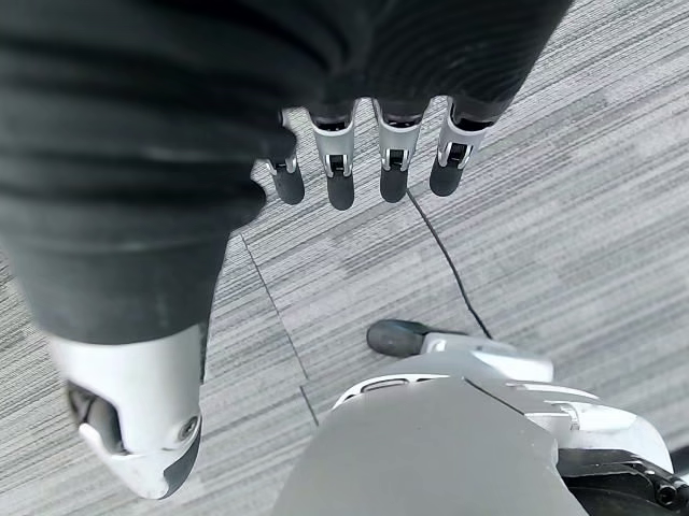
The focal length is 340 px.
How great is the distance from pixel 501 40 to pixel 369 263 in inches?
20.15

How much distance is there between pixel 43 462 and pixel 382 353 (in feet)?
2.410

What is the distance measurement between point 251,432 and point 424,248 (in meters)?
0.448

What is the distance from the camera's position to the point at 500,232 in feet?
1.793

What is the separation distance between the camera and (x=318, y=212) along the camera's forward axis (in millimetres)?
591

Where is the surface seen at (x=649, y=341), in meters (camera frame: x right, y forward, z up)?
(0.484, 0.514, -0.100)

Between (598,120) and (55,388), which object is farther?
(55,388)

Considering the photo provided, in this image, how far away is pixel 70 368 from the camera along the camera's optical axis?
0.215 ft

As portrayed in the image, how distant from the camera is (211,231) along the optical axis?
6.1cm

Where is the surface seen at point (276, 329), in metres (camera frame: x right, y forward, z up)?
(-0.093, 0.607, -0.097)

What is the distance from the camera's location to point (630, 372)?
20.41 inches

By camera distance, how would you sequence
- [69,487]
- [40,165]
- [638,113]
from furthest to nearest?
[69,487] > [638,113] > [40,165]

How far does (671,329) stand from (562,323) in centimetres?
15.3

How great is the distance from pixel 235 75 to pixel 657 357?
2.310 feet

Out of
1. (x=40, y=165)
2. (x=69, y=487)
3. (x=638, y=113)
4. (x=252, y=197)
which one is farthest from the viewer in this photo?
(x=69, y=487)

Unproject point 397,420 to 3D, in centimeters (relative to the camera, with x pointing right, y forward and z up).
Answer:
(3.2, 15.6, -6.6)

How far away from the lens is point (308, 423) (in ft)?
1.980

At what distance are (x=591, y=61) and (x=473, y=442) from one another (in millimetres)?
659

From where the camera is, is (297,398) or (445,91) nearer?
(445,91)

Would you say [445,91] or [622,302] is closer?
[445,91]

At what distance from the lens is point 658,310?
512 mm

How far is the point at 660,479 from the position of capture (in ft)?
0.443

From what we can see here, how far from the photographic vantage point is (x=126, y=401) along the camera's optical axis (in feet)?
0.235
